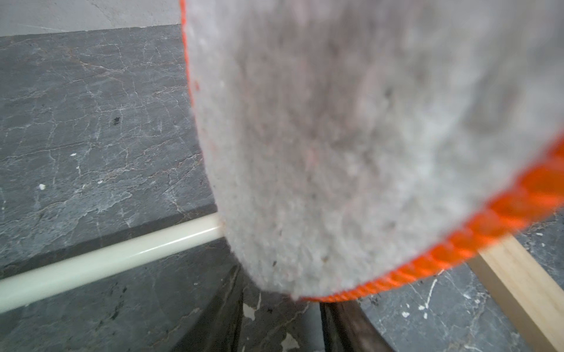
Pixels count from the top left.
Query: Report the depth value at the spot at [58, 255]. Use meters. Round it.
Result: ~0.11 m
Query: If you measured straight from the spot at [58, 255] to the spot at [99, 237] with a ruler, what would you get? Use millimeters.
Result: ~20 mm
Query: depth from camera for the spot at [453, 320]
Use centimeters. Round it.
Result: ~10 cm
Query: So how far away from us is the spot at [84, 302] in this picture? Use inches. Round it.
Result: ~4 in
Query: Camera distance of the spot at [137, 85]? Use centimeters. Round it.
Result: ~20 cm
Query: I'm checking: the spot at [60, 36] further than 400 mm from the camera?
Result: nope
